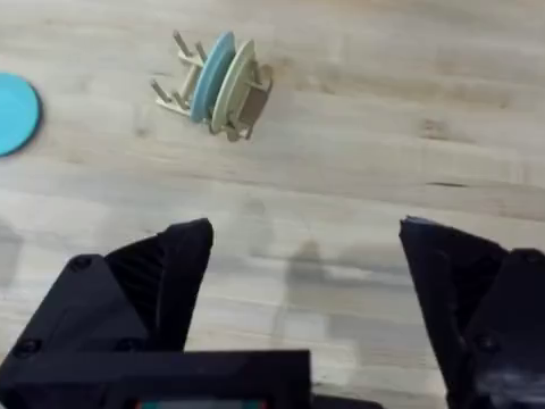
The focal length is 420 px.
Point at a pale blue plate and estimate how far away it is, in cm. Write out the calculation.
Pixel: (221, 56)
Edge pixels: (194, 121), (230, 32)
Size in pixels = √((230 − 194)² + (121 − 32)²) = 96 px
Real size ≈ 10.7 cm
Depth = focal length × real size ÷ size in pixels = 420 × 10.7 ÷ 96 = 46.8 cm
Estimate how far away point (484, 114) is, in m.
0.548
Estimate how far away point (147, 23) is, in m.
0.569
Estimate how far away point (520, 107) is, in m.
0.549
